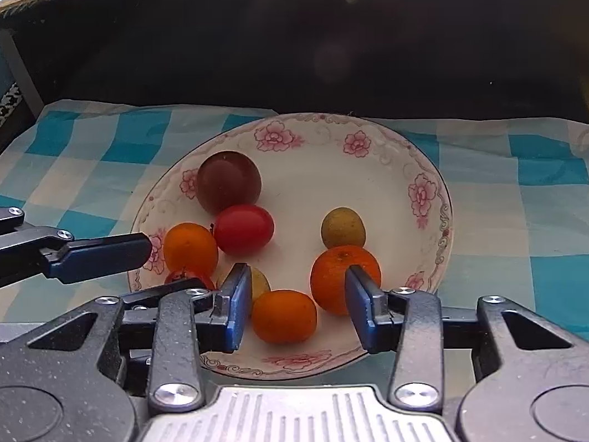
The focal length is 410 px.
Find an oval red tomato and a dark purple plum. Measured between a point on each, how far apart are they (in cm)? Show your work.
Oval red tomato: pixel (244, 228), depth ~ 22.4 cm
Dark purple plum: pixel (229, 182), depth ~ 24.1 cm
Offset across the image ~ 2.8 cm
Depth offset = 24.1 - 22.4 = 1.7 cm
Straight-line distance = sqrt(offset across the image**2 + depth offset**2) = sqrt(2.8**2 + 1.7**2) = 3.3 cm
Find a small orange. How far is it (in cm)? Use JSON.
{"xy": [284, 316], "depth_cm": 17.9}
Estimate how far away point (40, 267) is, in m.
0.146
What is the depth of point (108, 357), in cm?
6.7
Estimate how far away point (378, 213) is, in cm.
24.1
